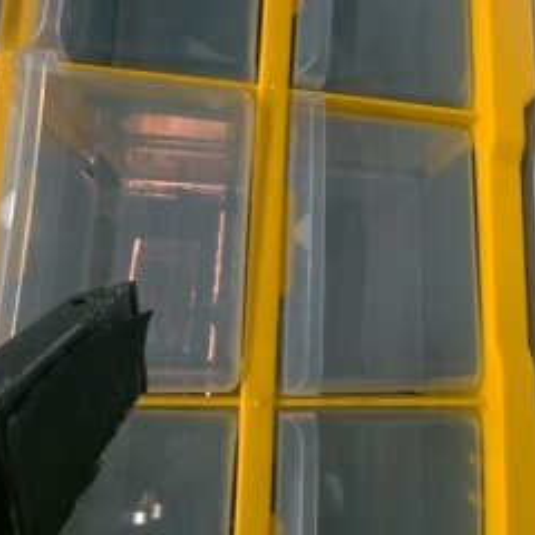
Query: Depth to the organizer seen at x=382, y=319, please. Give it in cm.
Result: 18.9
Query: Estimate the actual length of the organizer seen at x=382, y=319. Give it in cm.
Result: 11.1
